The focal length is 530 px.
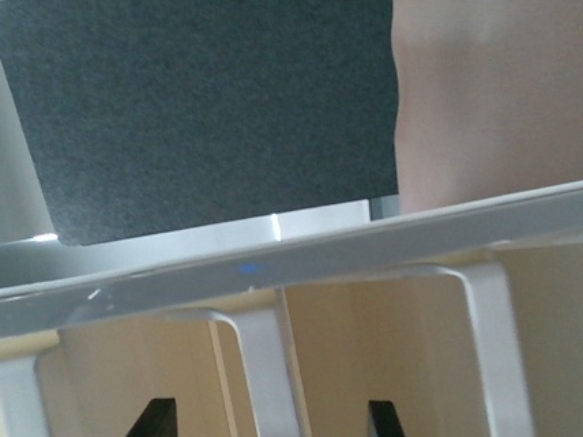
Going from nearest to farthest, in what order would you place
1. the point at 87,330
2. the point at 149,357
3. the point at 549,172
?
the point at 87,330 → the point at 149,357 → the point at 549,172

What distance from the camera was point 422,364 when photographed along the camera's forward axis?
0.648ft

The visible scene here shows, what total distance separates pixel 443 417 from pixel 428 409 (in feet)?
0.040

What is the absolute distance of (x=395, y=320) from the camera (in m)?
0.199

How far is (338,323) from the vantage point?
20.9 centimetres

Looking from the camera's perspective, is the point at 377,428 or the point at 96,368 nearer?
the point at 377,428

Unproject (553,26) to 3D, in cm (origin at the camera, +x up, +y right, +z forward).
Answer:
(9.2, 12.6, 25.4)

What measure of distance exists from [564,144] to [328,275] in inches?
7.16

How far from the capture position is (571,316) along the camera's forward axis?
17.9 centimetres

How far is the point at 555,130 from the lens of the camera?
0.264 m

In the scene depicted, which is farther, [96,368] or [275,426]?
[96,368]

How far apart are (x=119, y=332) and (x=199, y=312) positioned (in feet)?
0.170

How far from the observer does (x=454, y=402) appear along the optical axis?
17.9 cm

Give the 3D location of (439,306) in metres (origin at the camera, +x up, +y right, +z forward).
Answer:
(-0.029, 0.049, 0.172)

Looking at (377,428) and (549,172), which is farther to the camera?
(549,172)

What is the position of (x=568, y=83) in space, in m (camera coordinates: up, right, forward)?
(0.063, 0.130, 0.247)

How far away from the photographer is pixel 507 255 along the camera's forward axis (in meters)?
0.151

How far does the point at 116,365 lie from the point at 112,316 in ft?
0.155

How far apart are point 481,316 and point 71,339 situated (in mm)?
120

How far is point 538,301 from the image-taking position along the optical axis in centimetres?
17.6

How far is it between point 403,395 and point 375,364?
1.8 centimetres

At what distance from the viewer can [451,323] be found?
0.543ft

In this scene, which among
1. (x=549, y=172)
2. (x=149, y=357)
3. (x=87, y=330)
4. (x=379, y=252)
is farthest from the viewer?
(x=549, y=172)
